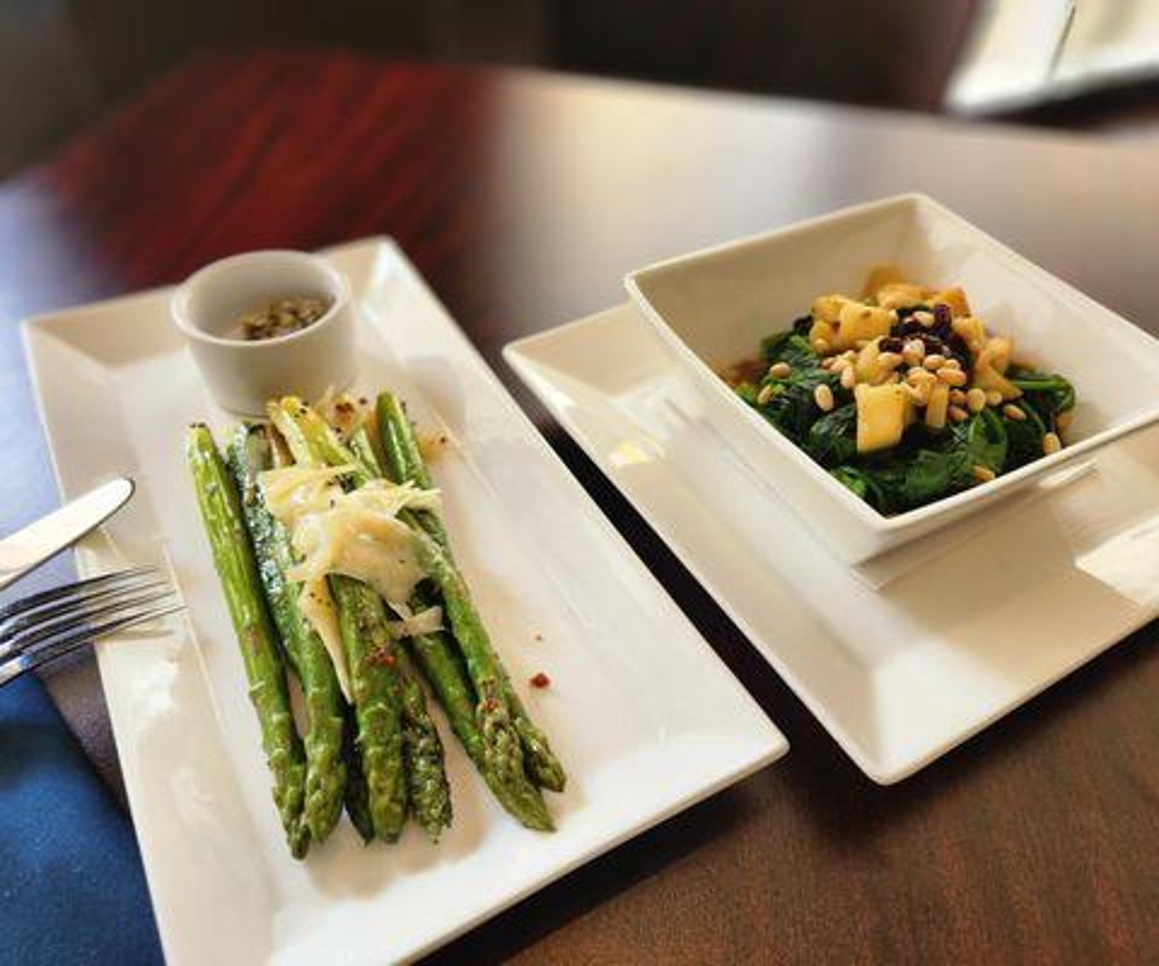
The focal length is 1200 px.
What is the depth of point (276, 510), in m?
0.375
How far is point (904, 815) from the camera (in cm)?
33.0
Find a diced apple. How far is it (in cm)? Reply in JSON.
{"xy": [880, 416], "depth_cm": 37.2}
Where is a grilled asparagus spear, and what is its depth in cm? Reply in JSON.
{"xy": [249, 629], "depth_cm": 35.6}
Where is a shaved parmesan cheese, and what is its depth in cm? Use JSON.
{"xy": [348, 527], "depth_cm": 36.1}
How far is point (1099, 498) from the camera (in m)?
0.394
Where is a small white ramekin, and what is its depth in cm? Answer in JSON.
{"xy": [269, 356], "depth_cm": 43.0}
